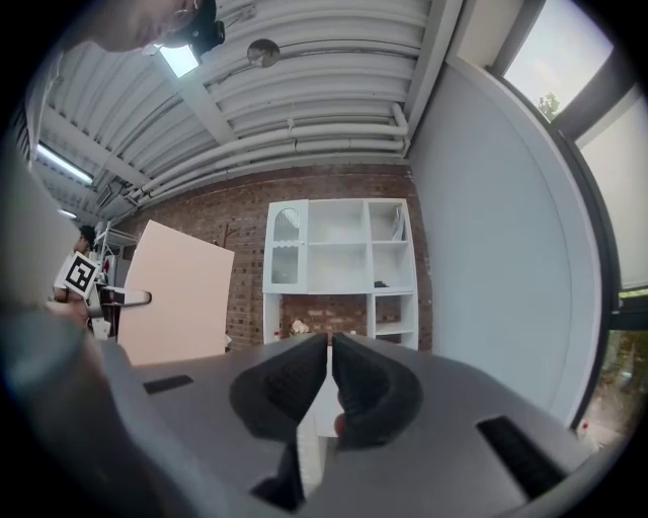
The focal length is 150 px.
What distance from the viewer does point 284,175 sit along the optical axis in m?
1.520

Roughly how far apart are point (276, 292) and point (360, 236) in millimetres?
763

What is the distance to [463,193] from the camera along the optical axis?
760 mm

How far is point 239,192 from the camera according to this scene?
1.532m

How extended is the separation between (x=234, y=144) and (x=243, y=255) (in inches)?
42.39

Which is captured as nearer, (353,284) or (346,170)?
(353,284)

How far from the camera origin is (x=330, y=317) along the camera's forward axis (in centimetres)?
118.4

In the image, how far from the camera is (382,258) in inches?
45.98

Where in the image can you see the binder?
[173, 298]

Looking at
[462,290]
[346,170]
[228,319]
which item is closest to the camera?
[462,290]

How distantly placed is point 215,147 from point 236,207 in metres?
0.957

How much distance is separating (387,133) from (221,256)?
1456mm

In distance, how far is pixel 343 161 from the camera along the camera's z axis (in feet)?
4.861

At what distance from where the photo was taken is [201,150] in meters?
1.400

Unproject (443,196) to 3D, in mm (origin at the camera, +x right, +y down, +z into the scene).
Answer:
(909, -475, 967)

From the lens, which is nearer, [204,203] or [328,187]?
[328,187]

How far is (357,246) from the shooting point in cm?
102.9

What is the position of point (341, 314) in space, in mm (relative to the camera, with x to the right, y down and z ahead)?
(121, 451, 1180)
